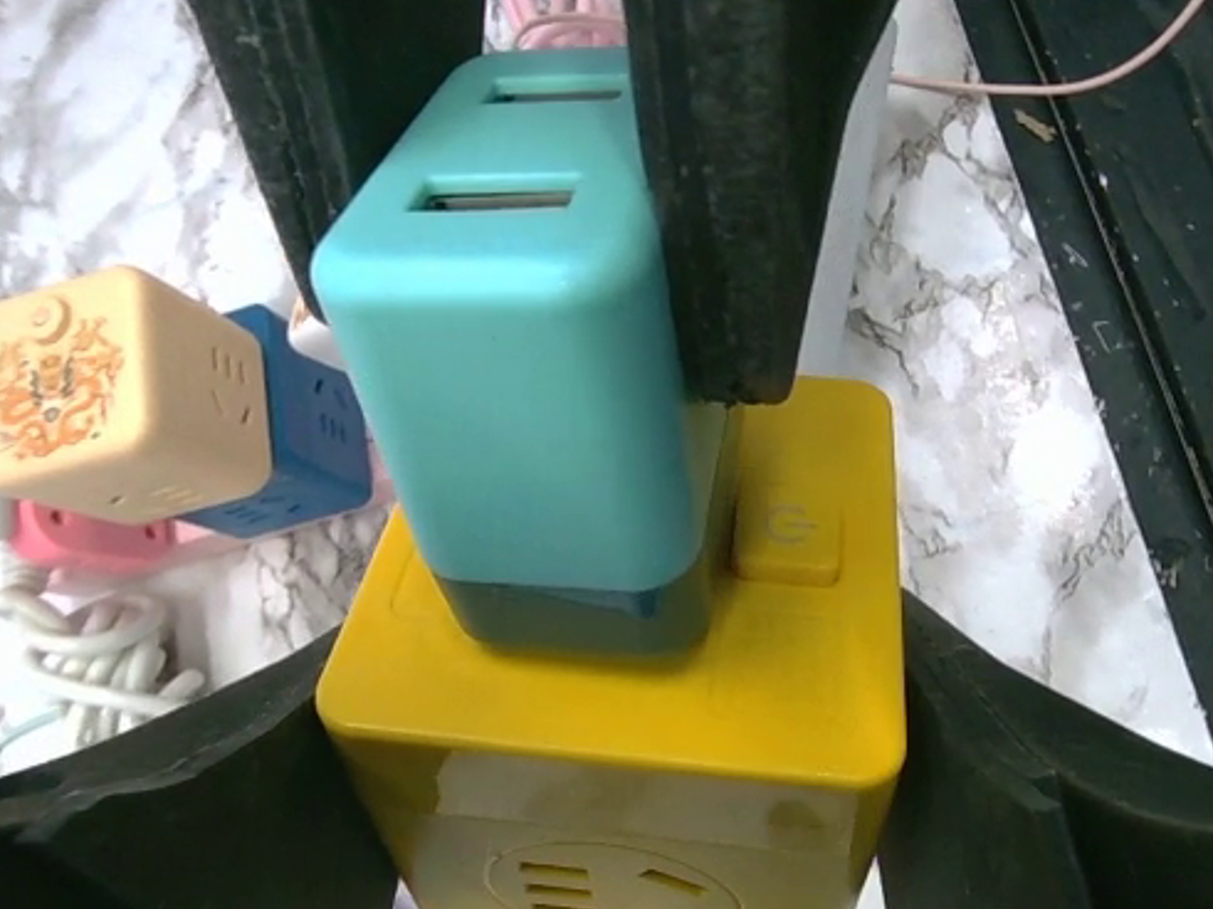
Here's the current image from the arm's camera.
Would moving the yellow cube at x=680, y=811 rightward in the camera view bring it horizontally closer to the teal adapter?
no

Nudge the yellow cube at x=680, y=811 a little leftward in the picture: are the teal adapter and the yellow cube at x=680, y=811 then closer together or further apart?
closer together

Sweeping sideways from the photo's centre, which direction gets you to the edge without ever passing the beige cube at x=114, y=391, right or left?
right

Considering only the yellow cube at x=680, y=811 and the beige cube at x=114, y=391, is the yellow cube at x=680, y=811 in the background or the foreground?
the foreground

If a banner gradually covered the image from the bottom up, which of the teal adapter or the yellow cube at x=680, y=811 would be hidden first?
the yellow cube

Which of the teal adapter or the yellow cube at x=680, y=811 leaves more empty space between itself and the top of the image?
the yellow cube

